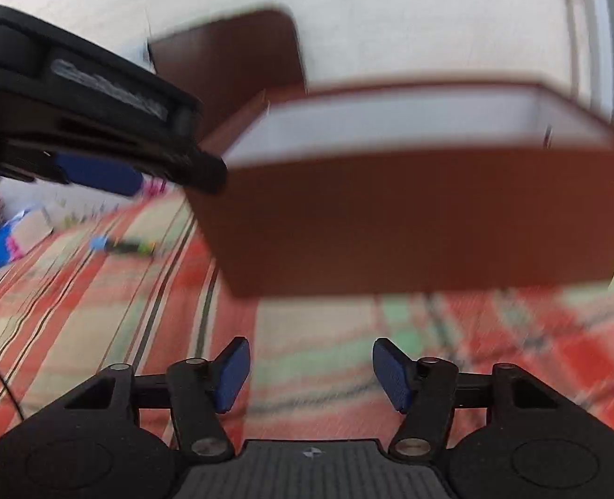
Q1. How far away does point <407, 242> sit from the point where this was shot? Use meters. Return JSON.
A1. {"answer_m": 0.175}

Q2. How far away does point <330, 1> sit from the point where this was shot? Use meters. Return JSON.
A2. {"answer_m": 0.407}

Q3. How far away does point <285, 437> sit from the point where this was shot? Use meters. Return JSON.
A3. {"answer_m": 0.153}

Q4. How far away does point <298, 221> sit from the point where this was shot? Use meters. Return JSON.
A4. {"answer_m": 0.180}

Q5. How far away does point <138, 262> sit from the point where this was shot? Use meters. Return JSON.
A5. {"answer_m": 0.348}

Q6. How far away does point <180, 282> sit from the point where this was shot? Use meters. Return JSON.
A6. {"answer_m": 0.297}

